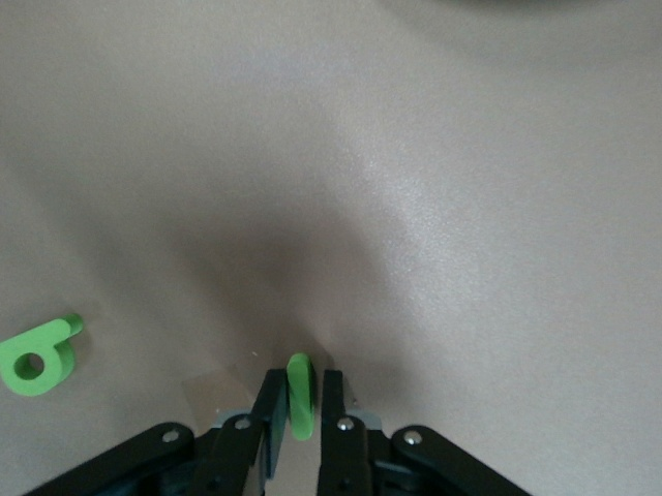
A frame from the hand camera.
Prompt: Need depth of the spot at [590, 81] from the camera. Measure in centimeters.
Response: 15.2 centimeters

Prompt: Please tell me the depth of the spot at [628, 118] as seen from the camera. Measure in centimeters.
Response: 15.4 centimeters

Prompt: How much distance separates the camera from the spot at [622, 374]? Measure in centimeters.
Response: 16.1 centimeters

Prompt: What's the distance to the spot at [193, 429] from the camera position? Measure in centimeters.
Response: 16.1 centimeters

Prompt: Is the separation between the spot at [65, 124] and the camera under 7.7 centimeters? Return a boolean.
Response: false

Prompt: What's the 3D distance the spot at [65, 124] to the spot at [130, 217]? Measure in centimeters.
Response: 4.3 centimeters

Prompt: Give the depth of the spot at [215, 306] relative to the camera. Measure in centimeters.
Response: 15.7 centimeters

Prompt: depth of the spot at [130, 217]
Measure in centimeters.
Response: 15.4 centimeters

